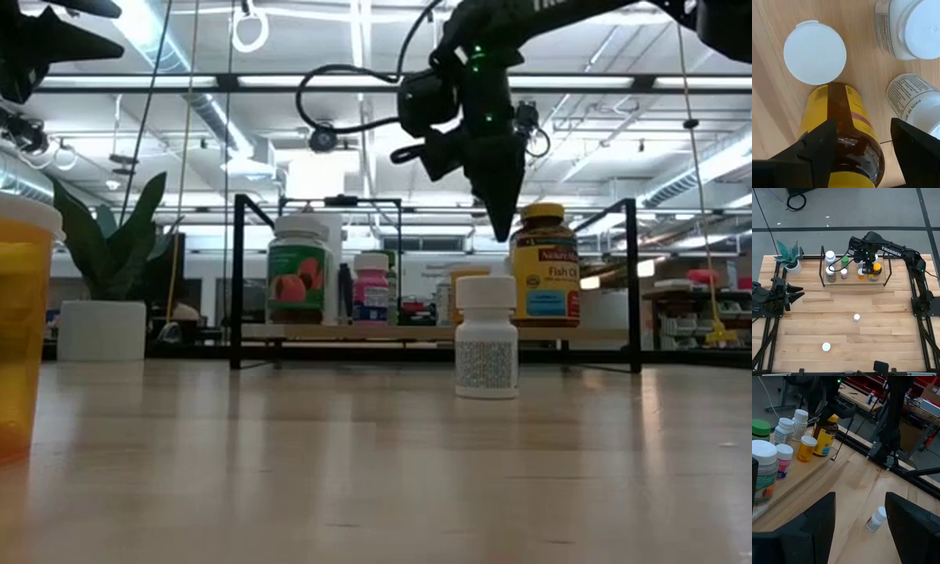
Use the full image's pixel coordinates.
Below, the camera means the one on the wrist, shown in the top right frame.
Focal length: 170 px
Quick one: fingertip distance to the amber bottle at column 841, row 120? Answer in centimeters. 2.5 cm
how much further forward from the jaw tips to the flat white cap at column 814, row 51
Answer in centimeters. 2.7 cm
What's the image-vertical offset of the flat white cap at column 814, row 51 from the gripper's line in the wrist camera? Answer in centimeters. 4.2 cm up
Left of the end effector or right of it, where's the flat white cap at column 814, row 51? left
